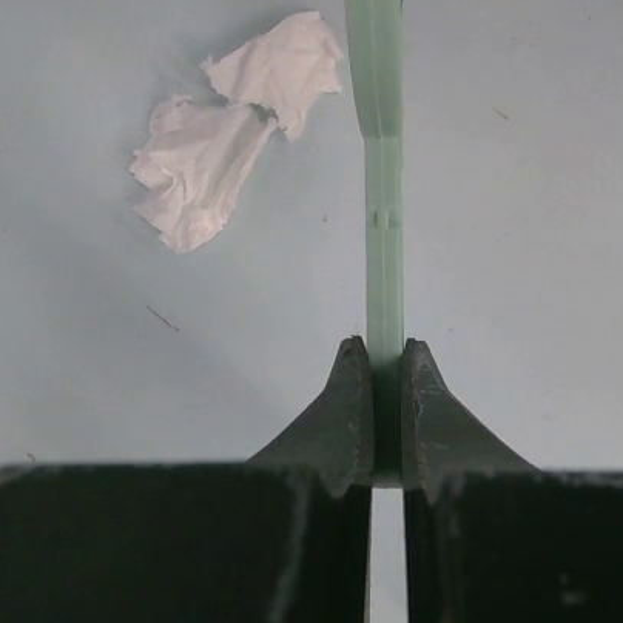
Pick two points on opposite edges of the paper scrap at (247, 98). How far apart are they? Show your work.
Physical size ≈ 15.0 cm
Edges: (145, 218), (318, 15)
Size in pixels = √((318 − 145)² + (218 − 15)²) = 267 px
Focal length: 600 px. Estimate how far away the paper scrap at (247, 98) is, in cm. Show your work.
Depth = focal length × physical size ÷ size in pixels = 600 × 15.0 ÷ 267 = 33.7 cm
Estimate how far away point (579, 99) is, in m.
0.329
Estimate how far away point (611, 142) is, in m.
0.331
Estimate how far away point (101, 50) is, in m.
0.350
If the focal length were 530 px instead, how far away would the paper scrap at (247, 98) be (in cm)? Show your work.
Depth = focal length × physical size ÷ size in pixels = 530 × 15.0 ÷ 267 = 29.8 cm
